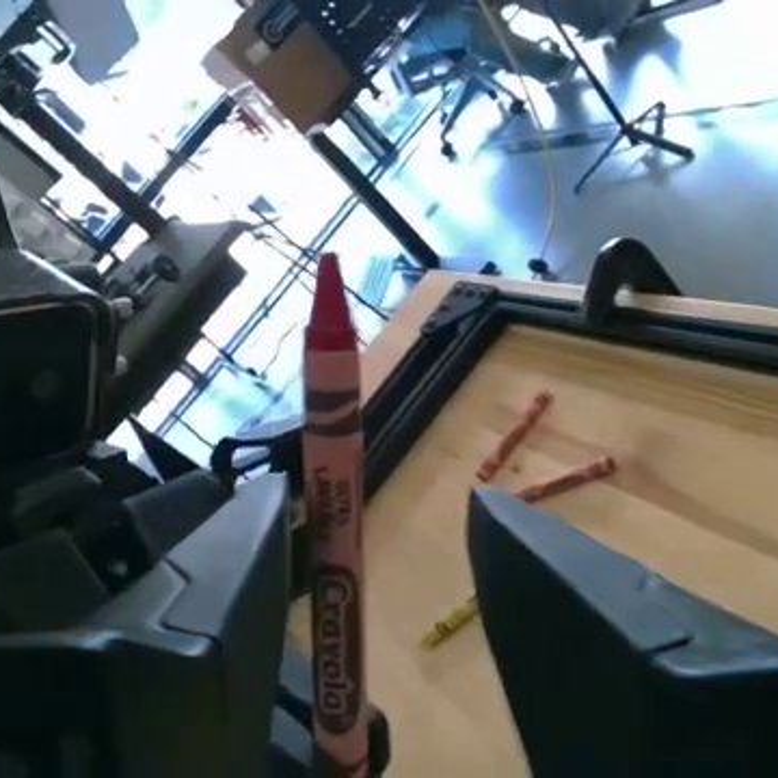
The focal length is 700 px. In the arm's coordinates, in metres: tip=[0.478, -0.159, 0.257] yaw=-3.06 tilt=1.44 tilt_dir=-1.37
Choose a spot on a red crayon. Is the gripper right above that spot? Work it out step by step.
Red crayon: pixel (333, 450)
Where the gripper would land: (398, 509)
Error right in the image ≈ 0.003 m
Error up in the image ≈ -0.005 m (measured parallel to the ground, though from here the point appears above the landing spot)
Image right, in the arm's axes = (cos(yaw), sin(yaw)) = (cos(-3.06), sin(-3.06)) = (-0.997, -0.082)
Image up, in the arm's axes = (-sin(yaw), cos(yaw)) = (0.082, -0.997)
Move = error right × image right + error up × image up = 0.003 × (-0.997, -0.082) + (-0.005) × (0.082, -0.997) = (-0.003, 0.005) m
Target = tip + move = (0.478, -0.159) + (-0.003, 0.005) = (0.475, -0.154) m
Length of the move = √((-0.003)² + 0.005²) = 0.006 m
Lined up (within 0.02 m)? 0.006 < 0.02, so yes
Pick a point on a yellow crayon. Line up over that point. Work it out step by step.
Yellow crayon: pixel (435, 638)
Where the gripper would land: (398, 509)
Error right in the image ≈ -0.152 m (measured parallel to the ground, though from here the point appears right of the landing spot)
Error up in the image ≈ 0.209 m (measured parallel to the ground, though from here the point appears below the landing spot)
Image right, in the arm's axes = (cos(yaw), sin(yaw)) = (cos(-3.06), sin(-3.06)) = (-0.997, -0.082)
Image up, in the arm's axes = (-sin(yaw), cos(yaw)) = (0.082, -0.997)
Move = error right × image right + error up × image up = -0.152 × (-0.997, -0.082) + 0.209 × (0.082, -0.997) = (0.169, -0.196) m
Target = tip + move = (0.478, -0.159) + (0.169, -0.196) = (0.647, -0.355) m
Length of the move = √(0.169² + (-0.196)²) = 0.259 m
Lined up before the move (within 0.02 m)? 0.259 ≥ 0.02, so no
